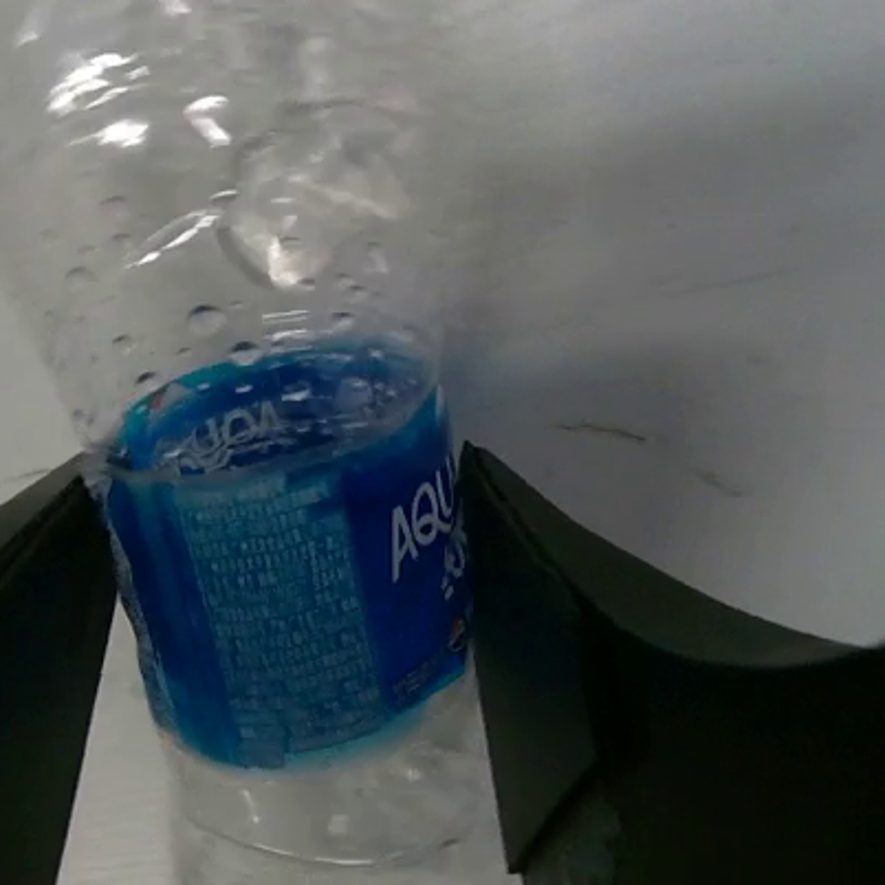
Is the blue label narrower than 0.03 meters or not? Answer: nope
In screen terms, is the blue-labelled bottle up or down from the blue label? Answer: up
